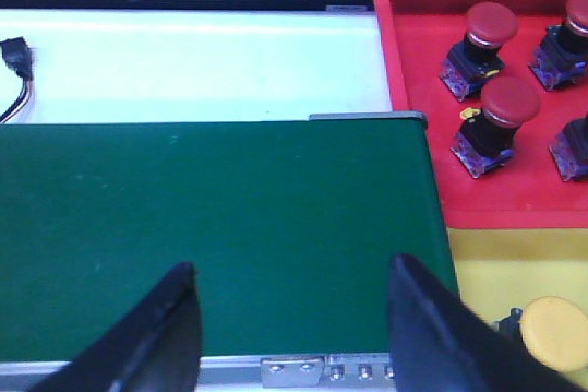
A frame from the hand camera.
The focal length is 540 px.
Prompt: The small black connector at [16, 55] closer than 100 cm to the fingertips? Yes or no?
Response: Yes

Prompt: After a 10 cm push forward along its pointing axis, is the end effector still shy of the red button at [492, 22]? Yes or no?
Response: Yes

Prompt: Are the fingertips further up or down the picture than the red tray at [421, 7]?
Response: Down

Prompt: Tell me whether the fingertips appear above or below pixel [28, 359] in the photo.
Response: Above

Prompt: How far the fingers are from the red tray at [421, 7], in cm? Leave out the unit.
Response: 42.7

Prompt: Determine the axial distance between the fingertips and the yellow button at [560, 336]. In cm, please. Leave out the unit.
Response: 12.6

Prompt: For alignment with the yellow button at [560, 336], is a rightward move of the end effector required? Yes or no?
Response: Yes

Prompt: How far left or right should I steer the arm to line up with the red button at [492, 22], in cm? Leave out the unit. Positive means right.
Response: +14.2

